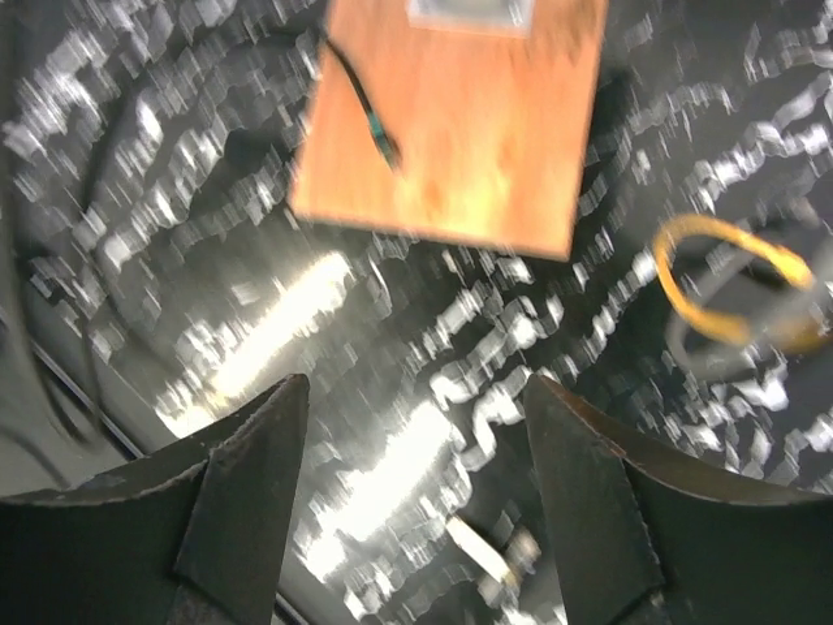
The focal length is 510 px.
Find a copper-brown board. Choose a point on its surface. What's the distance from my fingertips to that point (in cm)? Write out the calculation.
Where the fingertips would meet: at (415, 384), depth ~ 14.9 cm
Copper-brown board: at (484, 111), depth ~ 40.3 cm
Ahead = object depth - fingertip depth = 40.3 - 14.9 = 25.4 cm
Right of the fingertips ~ 5.2 cm
Down from the fingertips ~ -18.3 cm
Straight-line distance = sqrt(ahead**2 + right**2 + down**2) = sqrt(25.4**2 + 5.2**2 + (-18.3)**2) = 31.7 cm
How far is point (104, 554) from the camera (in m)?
0.054
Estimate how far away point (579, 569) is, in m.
0.099
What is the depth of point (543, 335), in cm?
40.0
